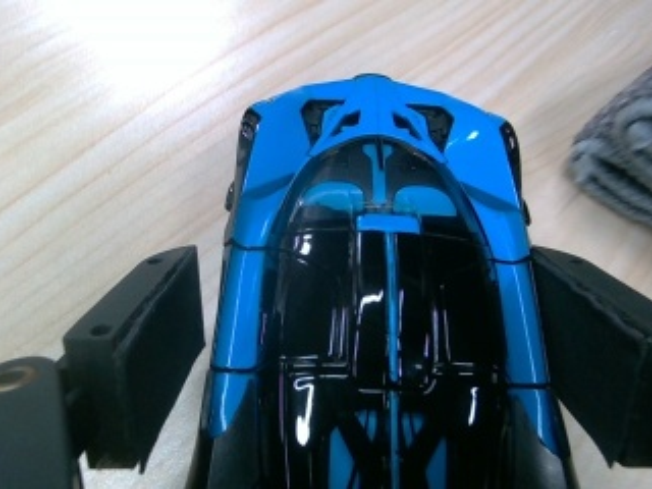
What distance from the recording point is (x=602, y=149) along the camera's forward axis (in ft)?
0.433

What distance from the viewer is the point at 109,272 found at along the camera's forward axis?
12.7 centimetres

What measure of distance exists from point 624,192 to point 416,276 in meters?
0.093

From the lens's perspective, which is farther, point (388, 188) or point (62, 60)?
point (62, 60)

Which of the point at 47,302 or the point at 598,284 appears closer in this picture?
the point at 598,284

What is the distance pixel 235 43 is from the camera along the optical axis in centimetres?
16.5

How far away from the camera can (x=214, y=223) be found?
0.440 feet

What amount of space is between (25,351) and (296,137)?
9.5cm

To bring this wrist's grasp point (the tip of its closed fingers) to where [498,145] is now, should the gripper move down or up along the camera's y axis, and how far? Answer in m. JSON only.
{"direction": "up", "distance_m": 0.028}

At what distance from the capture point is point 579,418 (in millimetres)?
75

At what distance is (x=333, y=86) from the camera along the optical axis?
9.7 centimetres

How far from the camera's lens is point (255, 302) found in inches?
3.05

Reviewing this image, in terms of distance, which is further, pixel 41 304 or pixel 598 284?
pixel 41 304

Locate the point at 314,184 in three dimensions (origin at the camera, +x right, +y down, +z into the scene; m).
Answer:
(-0.002, -0.012, 0.086)

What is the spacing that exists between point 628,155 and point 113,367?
0.137 meters

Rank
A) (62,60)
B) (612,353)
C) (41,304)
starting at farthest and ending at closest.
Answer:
(62,60)
(41,304)
(612,353)

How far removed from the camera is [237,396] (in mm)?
71

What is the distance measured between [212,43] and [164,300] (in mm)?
126

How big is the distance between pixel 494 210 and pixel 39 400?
0.079 meters

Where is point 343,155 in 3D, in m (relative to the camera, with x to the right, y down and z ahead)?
(0.003, -0.018, 0.088)

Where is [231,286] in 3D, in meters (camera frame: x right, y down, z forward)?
(-0.017, 0.007, 0.079)

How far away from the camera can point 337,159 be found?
88 millimetres

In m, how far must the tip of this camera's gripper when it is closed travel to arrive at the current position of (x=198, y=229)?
0.051

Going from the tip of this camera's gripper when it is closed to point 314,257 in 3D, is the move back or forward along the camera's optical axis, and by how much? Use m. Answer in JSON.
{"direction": "back", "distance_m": 0.033}

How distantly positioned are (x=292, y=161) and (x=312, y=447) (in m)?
0.052

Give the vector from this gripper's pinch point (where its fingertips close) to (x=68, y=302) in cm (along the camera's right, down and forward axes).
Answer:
(-8.0, 0.9, 0.9)

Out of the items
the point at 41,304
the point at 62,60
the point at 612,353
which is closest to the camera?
the point at 612,353
